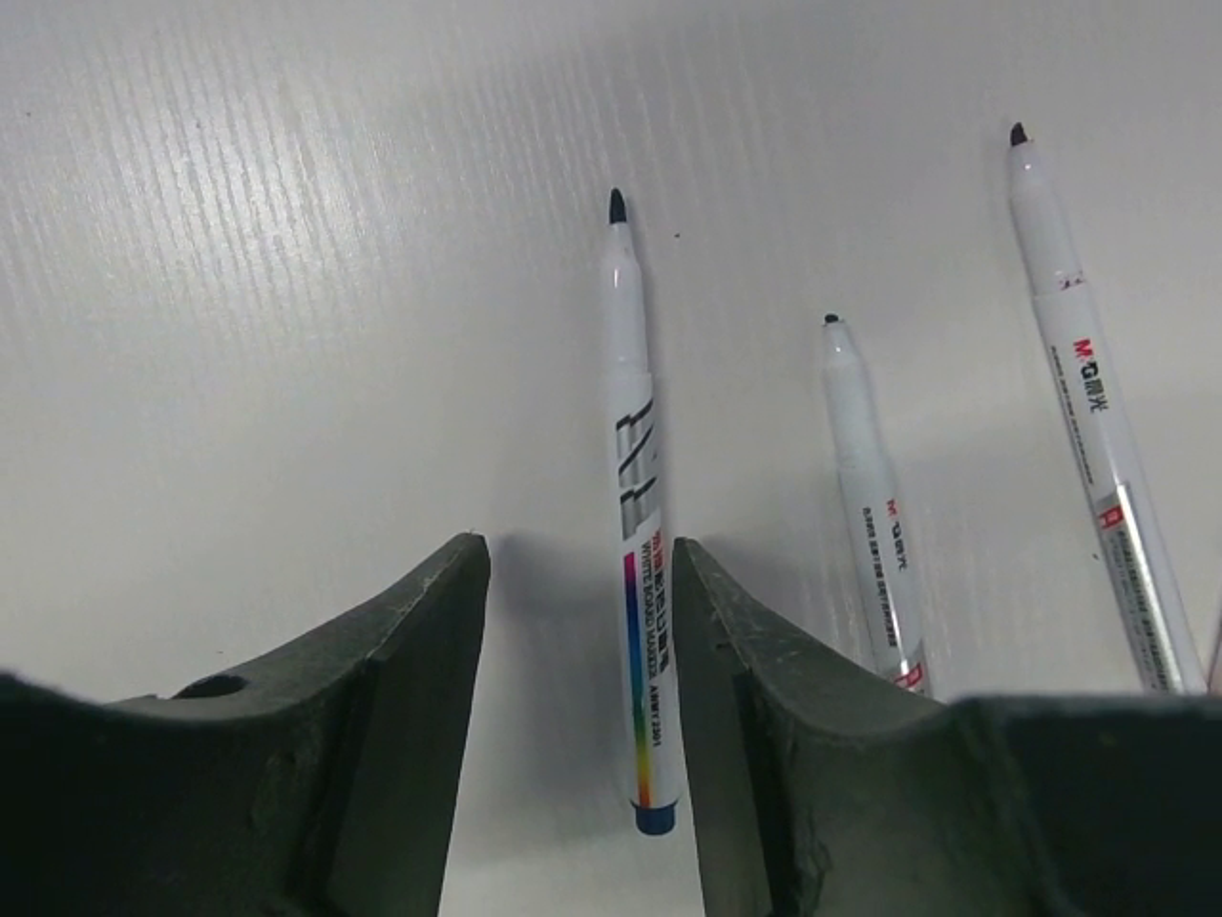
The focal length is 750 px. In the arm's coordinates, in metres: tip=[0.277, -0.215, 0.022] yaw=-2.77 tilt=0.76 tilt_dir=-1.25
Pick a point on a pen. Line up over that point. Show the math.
Pen: pixel (1083, 373)
Where the gripper would land: (613, 549)
Offset right in the image ~ 0.096 m
Offset up in the image ~ 0.036 m
Image right, in the arm's axes = (cos(yaw), sin(yaw)) = (cos(-2.77), sin(-2.77)) = (-0.932, -0.363)
Image up, in the arm's axes = (-sin(yaw), cos(yaw)) = (0.363, -0.932)
Move = offset right * image right + offset up * image up = 0.096 * (-0.932, -0.363) + 0.036 * (0.363, -0.932) = (-0.076, -0.068) m
New position = tip + move = (0.277, -0.215) + (-0.076, -0.068) = (0.201, -0.283) m
Length of the move = sqrt((-0.076)**2 + (-0.068)**2) = 0.102 m
Lined up already (within 0.02 m)? 0.102 >= 0.02, so no
